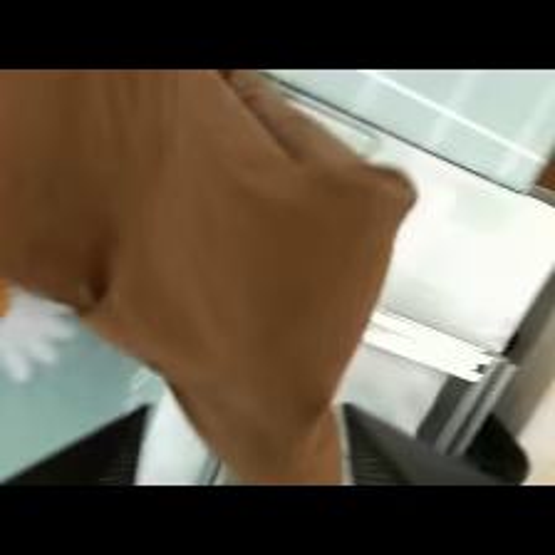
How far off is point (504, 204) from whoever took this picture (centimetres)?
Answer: Roughly 39.4 cm.
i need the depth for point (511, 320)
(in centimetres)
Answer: Roughly 41.7 cm.
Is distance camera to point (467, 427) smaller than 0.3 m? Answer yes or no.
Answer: No.
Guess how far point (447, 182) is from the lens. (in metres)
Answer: Roughly 0.388 m.
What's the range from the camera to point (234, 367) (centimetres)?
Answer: Roughly 33.2 cm.
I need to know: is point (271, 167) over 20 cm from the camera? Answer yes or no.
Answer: Yes.
